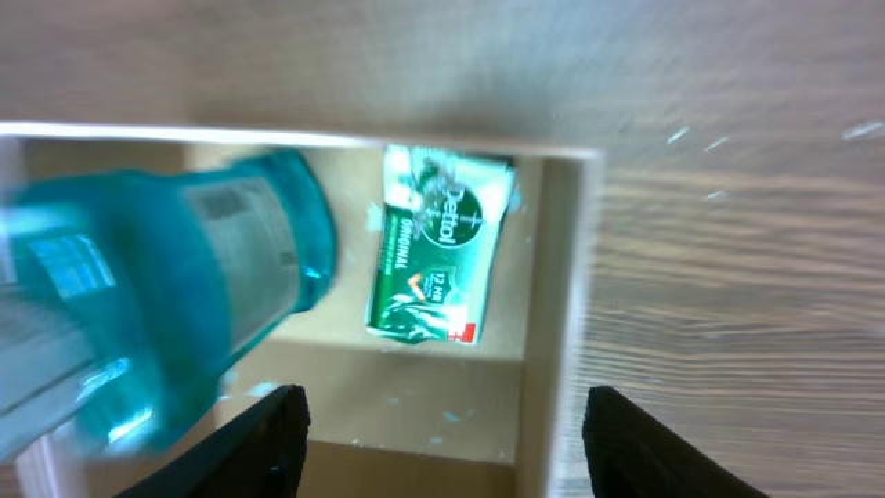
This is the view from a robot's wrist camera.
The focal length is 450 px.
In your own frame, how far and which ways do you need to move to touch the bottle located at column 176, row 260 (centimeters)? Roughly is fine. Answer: Left: 8 centimeters, up: 1 centimeter, forward: 4 centimeters
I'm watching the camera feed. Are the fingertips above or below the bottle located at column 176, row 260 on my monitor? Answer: Below
